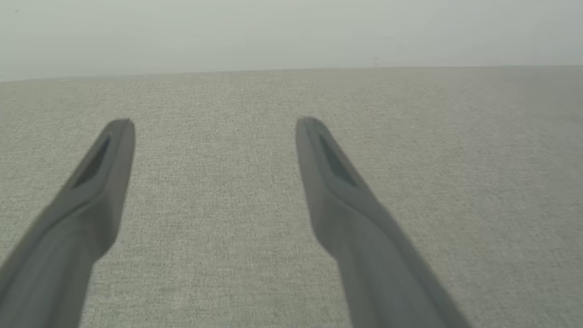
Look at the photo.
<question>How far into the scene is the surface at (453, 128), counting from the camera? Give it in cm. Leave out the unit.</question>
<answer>39.7</answer>
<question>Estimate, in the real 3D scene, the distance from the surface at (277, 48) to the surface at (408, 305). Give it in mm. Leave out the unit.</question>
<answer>641</answer>
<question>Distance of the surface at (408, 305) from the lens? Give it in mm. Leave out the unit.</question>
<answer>67</answer>
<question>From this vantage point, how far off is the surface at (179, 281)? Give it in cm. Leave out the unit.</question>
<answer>24.7</answer>
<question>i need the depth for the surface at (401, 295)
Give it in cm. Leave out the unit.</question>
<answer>6.8</answer>
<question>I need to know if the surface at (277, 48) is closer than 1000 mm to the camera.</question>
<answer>yes</answer>
